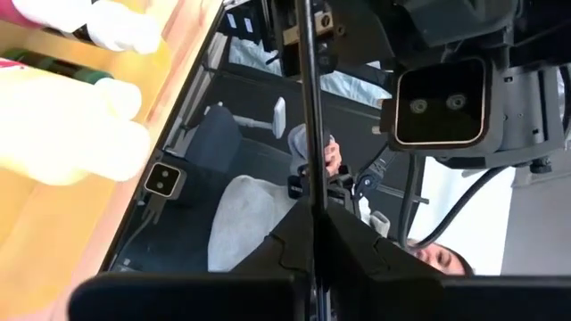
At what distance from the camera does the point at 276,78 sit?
7.378ft

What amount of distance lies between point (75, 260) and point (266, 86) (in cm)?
209.7

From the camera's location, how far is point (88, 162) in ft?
0.42

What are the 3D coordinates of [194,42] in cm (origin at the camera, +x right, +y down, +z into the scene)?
(-14.7, -19.0, 45.3)

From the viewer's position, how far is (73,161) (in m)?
0.13

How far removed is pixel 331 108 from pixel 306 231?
2.13m

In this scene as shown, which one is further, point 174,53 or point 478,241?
point 478,241

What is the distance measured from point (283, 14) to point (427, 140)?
0.12m

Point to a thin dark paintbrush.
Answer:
(309,107)

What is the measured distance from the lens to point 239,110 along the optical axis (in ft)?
7.15

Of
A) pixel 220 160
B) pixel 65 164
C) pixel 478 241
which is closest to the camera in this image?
pixel 65 164

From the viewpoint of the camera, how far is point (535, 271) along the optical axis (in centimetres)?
178.3

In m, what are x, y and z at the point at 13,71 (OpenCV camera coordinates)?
(-0.119, -0.040, 0.125)

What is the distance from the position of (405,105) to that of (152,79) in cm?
27.1

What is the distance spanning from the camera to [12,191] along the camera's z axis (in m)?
0.25

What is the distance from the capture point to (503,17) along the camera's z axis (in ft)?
0.34

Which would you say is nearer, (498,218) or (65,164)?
(65,164)

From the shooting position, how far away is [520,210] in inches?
80.42
